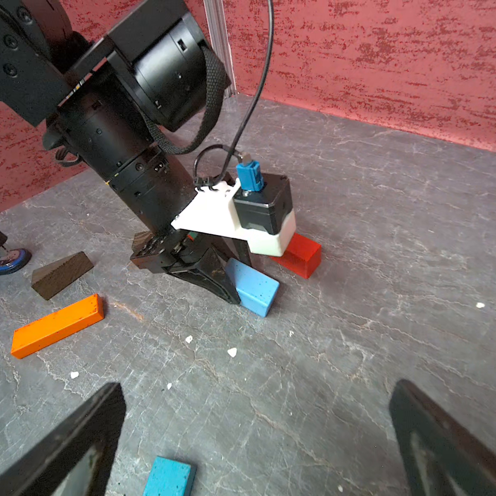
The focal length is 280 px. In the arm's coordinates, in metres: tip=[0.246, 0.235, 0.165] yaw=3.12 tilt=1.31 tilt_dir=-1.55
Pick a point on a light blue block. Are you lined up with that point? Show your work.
Light blue block: at (256, 286)
Where the gripper would land, going straight down: (287, 493)
Gap right in the picture ≈ -0.016 m
Gap up in the picture ≈ 0.144 m
Picture right, in the arm's axes = (cos(yaw), sin(yaw)) = (cos(3.12), sin(3.12)) = (-1.000, 0.022)
Picture up, in the arm's axes = (-sin(yaw), cos(yaw)) = (-0.022, -1.000)
Move = gap right × picture right + gap up × picture up = -0.016 × (-1.000, 0.022) + 0.144 × (-0.022, -1.000) = (0.013, -0.144) m
Goal = tip + move = (0.246, 0.235) + (0.013, -0.144) = (0.259, 0.091) m
Distance to move = √(0.013² + (-0.144)²) = 0.145 m
Lined up (within 0.02 m)? 0.145 ≥ 0.02, so no
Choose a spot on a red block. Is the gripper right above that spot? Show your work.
Red block: at (300, 259)
Where the gripper would land, going straight down: (287, 493)
Gap right in the picture ≈ 0.031 m
Gap up in the picture ≈ 0.177 m
Picture right, in the arm's axes = (cos(yaw), sin(yaw)) = (cos(3.12), sin(3.12)) = (-1.000, 0.022)
Picture up, in the arm's axes = (-sin(yaw), cos(yaw)) = (-0.022, -1.000)
Move = gap right × picture right + gap up × picture up = 0.031 × (-1.000, 0.022) + 0.177 × (-0.022, -1.000) = (-0.035, -0.176) m
Goal = tip + move = (0.246, 0.235) + (-0.035, -0.176) = (0.211, 0.059) m
Distance to move = √((-0.035)² + (-0.176)²) = 0.179 m
Lined up (within 0.02 m)? 0.179 ≥ 0.02, so no
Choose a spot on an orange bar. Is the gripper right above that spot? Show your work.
Orange bar: at (49, 329)
Where the gripper would land, going straight down: (287, 493)
Gap right in the picture ≈ -0.244 m
Gap up in the picture ≈ 0.127 m
Picture right, in the arm's axes = (cos(yaw), sin(yaw)) = (cos(3.12), sin(3.12)) = (-1.000, 0.022)
Picture up, in the arm's axes = (-sin(yaw), cos(yaw)) = (-0.022, -1.000)
Move = gap right × picture right + gap up × picture up = -0.244 × (-1.000, 0.022) + 0.127 × (-0.022, -1.000) = (0.241, -0.132) m
Goal = tip + move = (0.246, 0.235) + (0.241, -0.132) = (0.487, 0.103) m
Distance to move = √(0.241² + (-0.132)²) = 0.275 m
Lined up (within 0.02 m)? 0.275 ≥ 0.02, so no
